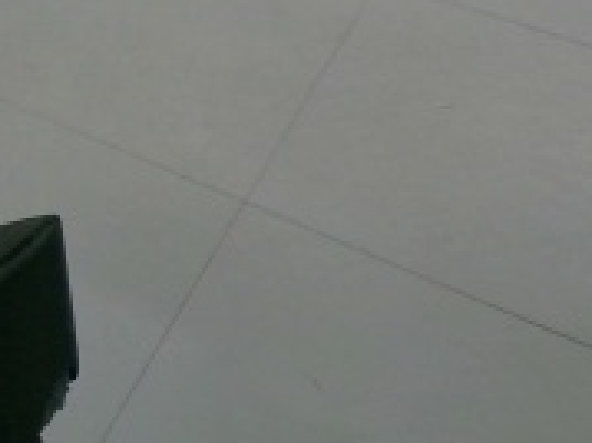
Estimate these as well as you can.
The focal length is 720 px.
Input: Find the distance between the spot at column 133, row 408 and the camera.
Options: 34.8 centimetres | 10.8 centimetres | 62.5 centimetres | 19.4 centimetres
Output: 19.4 centimetres
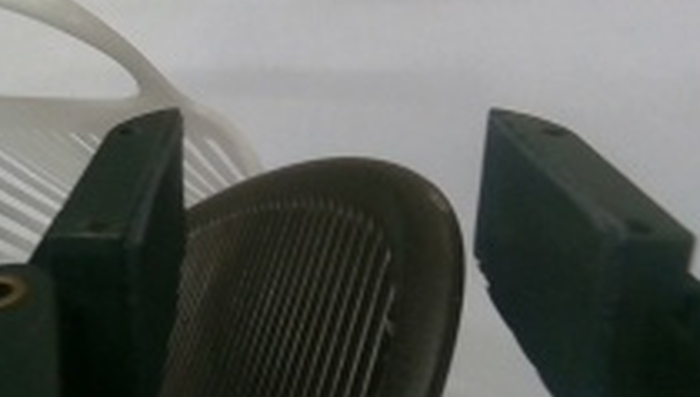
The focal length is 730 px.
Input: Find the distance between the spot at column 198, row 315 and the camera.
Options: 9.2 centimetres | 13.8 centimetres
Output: 9.2 centimetres
